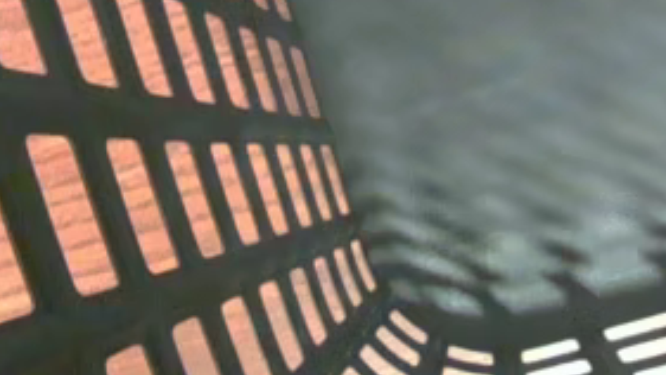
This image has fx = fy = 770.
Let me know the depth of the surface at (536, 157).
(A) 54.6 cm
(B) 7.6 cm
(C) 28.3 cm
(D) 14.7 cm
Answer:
C
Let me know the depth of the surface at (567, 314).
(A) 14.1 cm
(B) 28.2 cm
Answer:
B
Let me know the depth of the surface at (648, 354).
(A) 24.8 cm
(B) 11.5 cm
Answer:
A
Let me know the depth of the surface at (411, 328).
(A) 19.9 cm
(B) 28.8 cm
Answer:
B
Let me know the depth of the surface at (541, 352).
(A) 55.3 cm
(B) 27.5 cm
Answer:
B
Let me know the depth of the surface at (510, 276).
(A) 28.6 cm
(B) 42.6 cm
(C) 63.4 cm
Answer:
A
